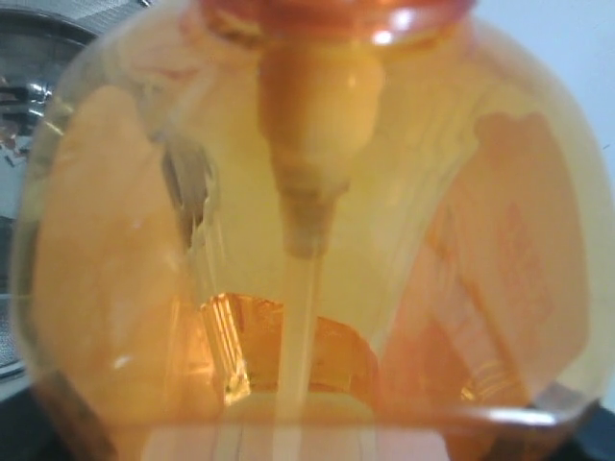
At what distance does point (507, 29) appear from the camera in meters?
0.33

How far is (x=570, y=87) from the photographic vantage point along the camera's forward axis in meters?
0.33
